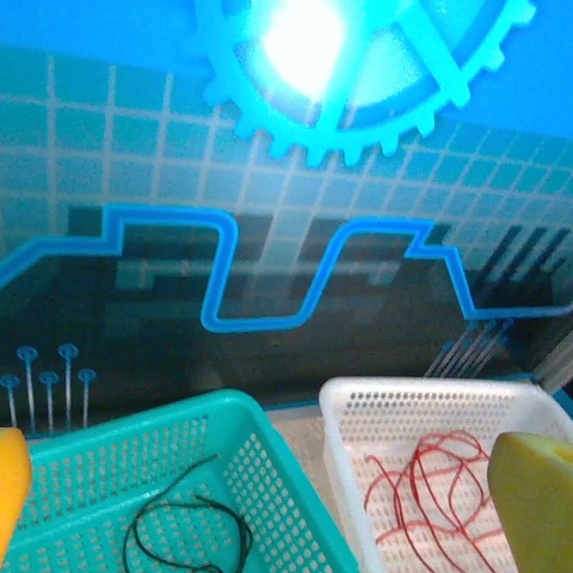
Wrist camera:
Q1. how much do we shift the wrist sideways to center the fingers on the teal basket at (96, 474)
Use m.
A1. Left: 0.153 m

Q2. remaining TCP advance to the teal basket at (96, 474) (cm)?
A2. 24.0 cm

